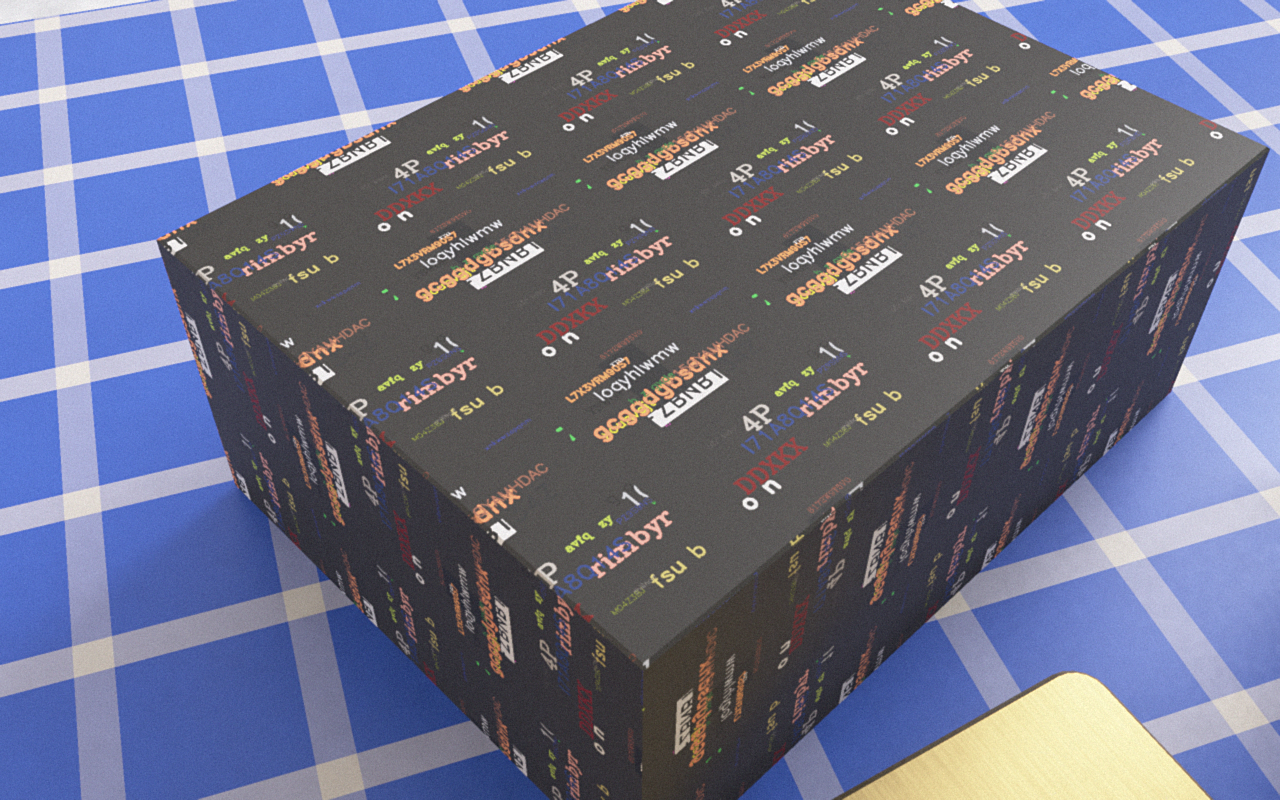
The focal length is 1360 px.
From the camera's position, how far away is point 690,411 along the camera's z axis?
0.940 feet

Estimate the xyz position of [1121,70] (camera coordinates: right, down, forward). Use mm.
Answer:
(193, -132, 545)

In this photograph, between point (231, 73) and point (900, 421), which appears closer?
point (900, 421)

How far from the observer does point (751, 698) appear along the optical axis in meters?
0.293

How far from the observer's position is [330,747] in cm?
33.4

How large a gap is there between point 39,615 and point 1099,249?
28.7 cm

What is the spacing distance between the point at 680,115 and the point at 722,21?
0.049 m

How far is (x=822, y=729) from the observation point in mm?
338

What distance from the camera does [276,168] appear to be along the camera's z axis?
49.8cm

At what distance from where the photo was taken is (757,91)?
1.213 feet

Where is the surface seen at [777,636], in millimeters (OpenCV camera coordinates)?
(29, 49, 284)

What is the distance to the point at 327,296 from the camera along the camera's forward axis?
1.021ft

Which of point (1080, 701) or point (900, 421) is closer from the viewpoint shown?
point (900, 421)

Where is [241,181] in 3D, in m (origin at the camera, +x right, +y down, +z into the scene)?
(-0.144, -0.079, 0.492)

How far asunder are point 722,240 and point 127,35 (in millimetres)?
347

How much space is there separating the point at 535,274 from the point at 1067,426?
0.480 feet

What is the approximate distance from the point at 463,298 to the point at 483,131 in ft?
0.215

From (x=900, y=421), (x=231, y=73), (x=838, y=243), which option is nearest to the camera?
(x=900, y=421)

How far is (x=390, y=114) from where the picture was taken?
0.522 m

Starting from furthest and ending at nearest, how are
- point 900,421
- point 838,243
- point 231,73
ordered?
point 231,73 → point 838,243 → point 900,421

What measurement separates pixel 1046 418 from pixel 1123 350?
1.39 inches

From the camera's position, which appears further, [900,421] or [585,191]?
[585,191]

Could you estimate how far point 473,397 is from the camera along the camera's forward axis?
28.9 cm
